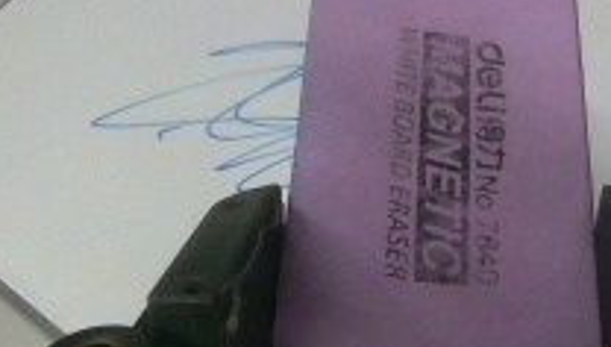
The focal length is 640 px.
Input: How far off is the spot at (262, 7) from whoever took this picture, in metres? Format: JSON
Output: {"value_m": 0.321}
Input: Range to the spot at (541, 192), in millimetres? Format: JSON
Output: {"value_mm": 93}
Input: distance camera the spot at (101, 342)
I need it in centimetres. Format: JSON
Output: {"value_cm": 7.0}
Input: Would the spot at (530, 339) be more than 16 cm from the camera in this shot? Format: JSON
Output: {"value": false}
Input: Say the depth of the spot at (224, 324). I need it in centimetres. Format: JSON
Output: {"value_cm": 7.1}
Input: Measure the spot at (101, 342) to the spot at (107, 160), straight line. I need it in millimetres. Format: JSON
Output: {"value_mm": 235}
